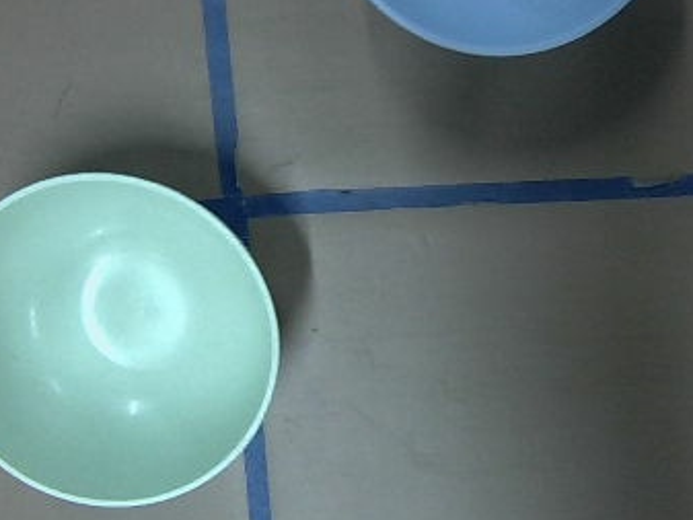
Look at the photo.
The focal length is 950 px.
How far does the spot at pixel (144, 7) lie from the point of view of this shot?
0.415 metres.
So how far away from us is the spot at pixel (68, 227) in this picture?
0.408 metres.
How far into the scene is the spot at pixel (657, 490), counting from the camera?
0.441 metres.
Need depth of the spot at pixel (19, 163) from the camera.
0.431 metres.
